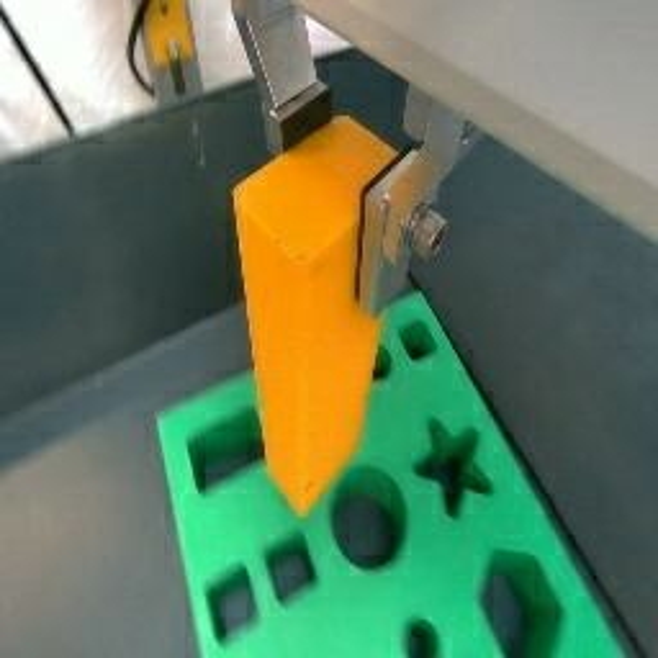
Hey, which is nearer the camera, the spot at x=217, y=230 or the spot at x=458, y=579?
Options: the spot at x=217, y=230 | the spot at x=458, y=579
the spot at x=458, y=579
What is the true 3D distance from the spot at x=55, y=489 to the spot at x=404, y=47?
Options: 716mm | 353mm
353mm
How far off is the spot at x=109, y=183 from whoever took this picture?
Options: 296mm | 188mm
296mm
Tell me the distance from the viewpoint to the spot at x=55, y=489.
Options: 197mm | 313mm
313mm
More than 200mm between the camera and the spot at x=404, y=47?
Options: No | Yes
No
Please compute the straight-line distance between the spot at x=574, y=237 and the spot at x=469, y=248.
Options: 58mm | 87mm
87mm
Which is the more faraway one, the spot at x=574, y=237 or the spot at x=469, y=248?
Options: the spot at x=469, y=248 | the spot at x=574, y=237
the spot at x=469, y=248
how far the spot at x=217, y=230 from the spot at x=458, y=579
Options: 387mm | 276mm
276mm
